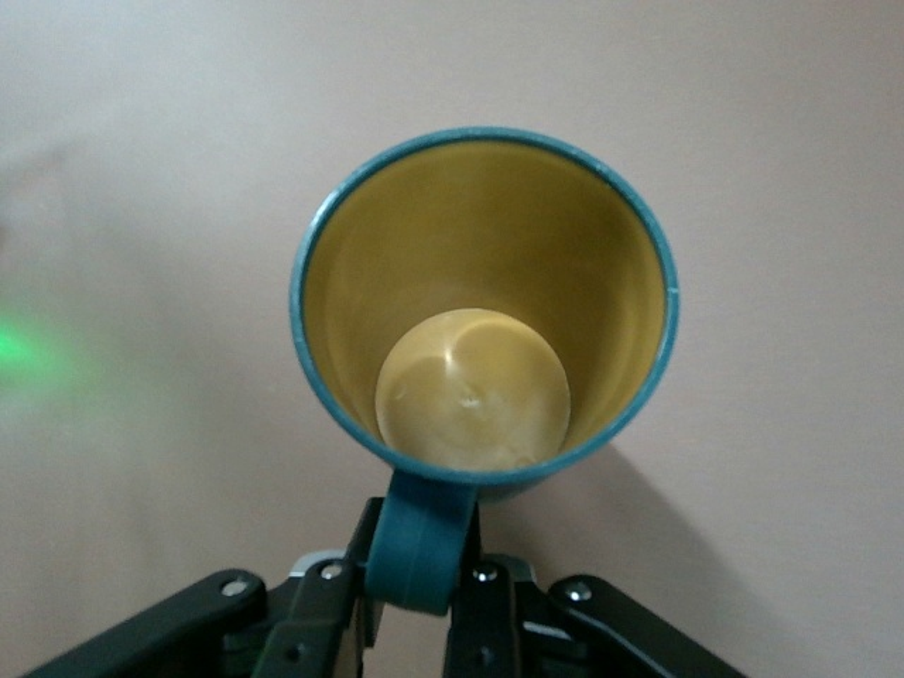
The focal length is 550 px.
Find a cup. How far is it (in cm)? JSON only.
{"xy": [485, 293], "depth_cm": 17.5}
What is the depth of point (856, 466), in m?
0.186
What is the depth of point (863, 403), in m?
0.193
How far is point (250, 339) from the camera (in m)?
0.308
